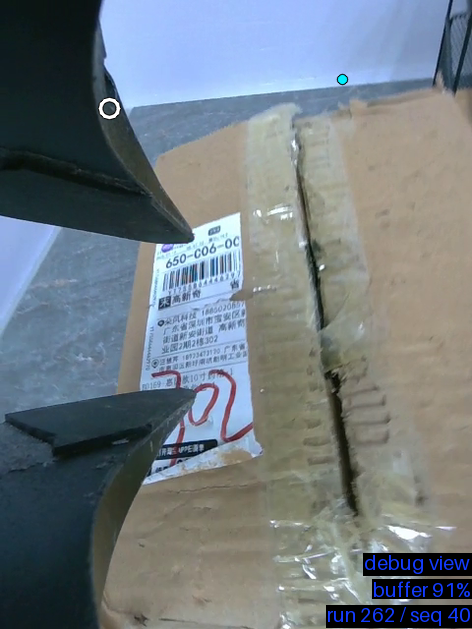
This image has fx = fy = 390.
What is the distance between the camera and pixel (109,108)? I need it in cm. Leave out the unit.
7.3
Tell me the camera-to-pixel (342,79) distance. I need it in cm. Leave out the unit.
57.3
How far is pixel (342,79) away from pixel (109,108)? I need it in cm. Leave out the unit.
62.3
